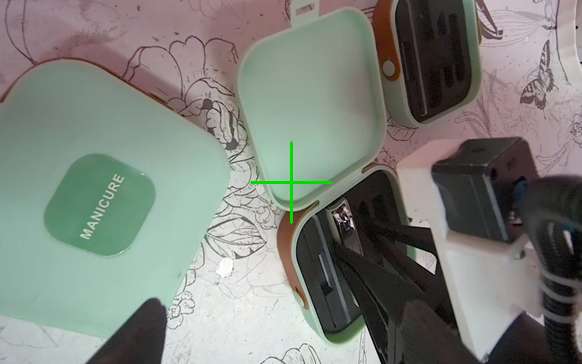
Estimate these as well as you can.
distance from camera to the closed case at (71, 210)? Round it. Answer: 15 cm
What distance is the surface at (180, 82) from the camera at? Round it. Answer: 19 cm
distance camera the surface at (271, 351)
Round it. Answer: 25 cm
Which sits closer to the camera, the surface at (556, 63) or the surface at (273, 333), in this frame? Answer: the surface at (273, 333)
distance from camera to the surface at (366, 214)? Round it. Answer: 26 cm
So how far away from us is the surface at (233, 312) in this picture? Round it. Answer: 23 cm
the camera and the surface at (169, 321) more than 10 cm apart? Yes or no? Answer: yes
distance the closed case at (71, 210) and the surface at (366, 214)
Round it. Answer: 19 cm
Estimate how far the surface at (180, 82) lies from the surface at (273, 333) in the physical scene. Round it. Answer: 17 cm
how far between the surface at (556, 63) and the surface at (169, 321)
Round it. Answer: 49 cm
